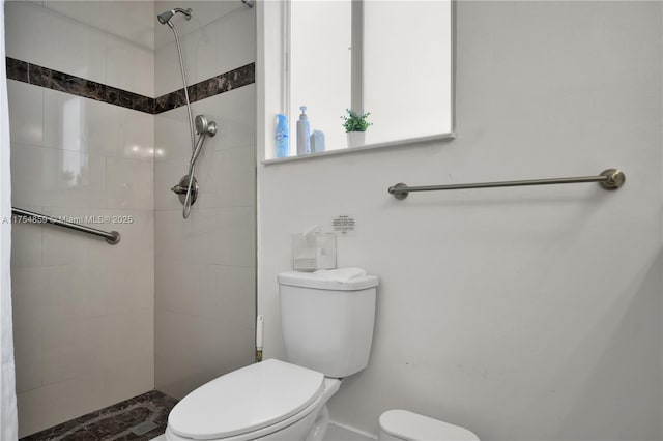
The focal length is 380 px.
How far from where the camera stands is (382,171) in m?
1.36

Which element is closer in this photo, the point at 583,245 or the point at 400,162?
the point at 583,245

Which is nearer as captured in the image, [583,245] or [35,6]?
[583,245]

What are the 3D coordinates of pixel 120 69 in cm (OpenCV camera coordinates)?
(-111, -80, 202)

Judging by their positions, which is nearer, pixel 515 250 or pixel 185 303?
pixel 515 250

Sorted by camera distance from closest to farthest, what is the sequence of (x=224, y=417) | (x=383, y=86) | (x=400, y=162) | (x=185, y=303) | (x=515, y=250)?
1. (x=224, y=417)
2. (x=515, y=250)
3. (x=400, y=162)
4. (x=383, y=86)
5. (x=185, y=303)

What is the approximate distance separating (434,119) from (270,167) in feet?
2.32

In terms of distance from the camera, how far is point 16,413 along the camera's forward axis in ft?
4.12

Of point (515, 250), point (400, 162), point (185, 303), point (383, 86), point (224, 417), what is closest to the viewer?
point (224, 417)

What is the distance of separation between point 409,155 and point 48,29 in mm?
1757

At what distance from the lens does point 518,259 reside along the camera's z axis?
1118mm

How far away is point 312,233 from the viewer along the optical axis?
1519 millimetres

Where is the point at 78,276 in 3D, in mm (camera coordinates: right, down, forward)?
(-1229, 274, 1850)

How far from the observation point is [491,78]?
1.17 metres

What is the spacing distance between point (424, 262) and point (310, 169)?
59 centimetres

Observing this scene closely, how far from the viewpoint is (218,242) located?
6.03 feet

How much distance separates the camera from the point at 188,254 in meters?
1.97

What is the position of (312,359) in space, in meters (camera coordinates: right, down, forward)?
(-0.07, 0.48, 1.32)

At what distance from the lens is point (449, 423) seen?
47.4 inches

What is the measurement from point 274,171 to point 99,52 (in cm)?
116

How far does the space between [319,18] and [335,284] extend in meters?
1.27

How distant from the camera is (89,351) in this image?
6.15 feet

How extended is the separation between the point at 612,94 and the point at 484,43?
15.3 inches
